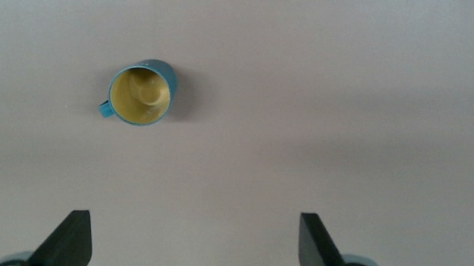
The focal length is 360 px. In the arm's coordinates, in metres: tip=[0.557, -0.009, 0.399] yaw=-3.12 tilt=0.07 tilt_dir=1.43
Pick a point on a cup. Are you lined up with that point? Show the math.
Cup: at (141, 94)
Spot straight below the gripper: (215, 82)
Error right in the image ~ -0.117 m
Error up in the image ~ -0.016 m
Image right, in the arm's axes = (cos(yaw), sin(yaw)) = (cos(-3.12), sin(-3.12)) = (-1.000, -0.022)
Image up, in the arm's axes = (-sin(yaw), cos(yaw)) = (0.022, -1.000)
Move = error right * image right + error up * image up = -0.117 * (-1.000, -0.022) + (-0.016) * (0.022, -1.000) = (0.117, 0.019) m
Target = tip + move = (0.557, -0.009) + (0.117, 0.019) = (0.674, 0.010) m
Length of the move = sqrt(0.117**2 + 0.019**2) = 0.119 m
Lined up (within 0.02 m)? 0.119 >= 0.02, so no
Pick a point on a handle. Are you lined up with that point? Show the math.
Handle: at (106, 110)
Spot straight below the gripper: (215, 82)
Error right in the image ~ -0.162 m
Error up in the image ~ -0.034 m
Image right, in the arm's axes = (cos(yaw), sin(yaw)) = (cos(-3.12), sin(-3.12)) = (-1.000, -0.022)
Image up, in the arm's axes = (-sin(yaw), cos(yaw)) = (0.022, -1.000)
Move = error right * image right + error up * image up = -0.162 * (-1.000, -0.022) + (-0.034) * (0.022, -1.000) = (0.161, 0.038) m
Target = tip + move = (0.557, -0.009) + (0.161, 0.038) = (0.718, 0.029) m
Length of the move = sqrt(0.161**2 + 0.038**2) = 0.165 m
Lined up (within 0.02 m)? 0.165 >= 0.02, so no
